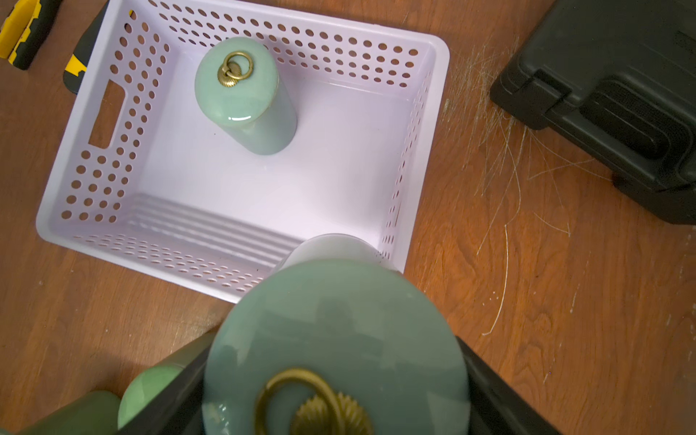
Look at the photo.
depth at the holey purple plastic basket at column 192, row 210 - 298 millimetres.
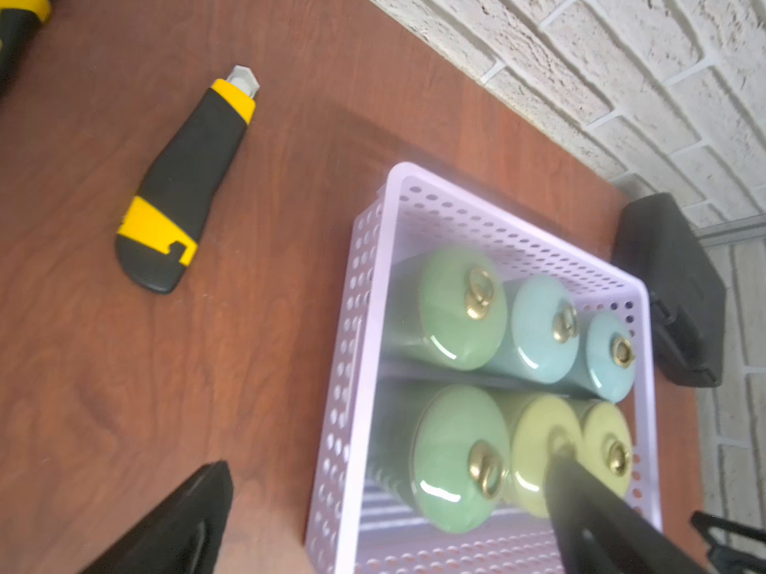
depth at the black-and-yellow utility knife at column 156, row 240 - 197 millimetres.
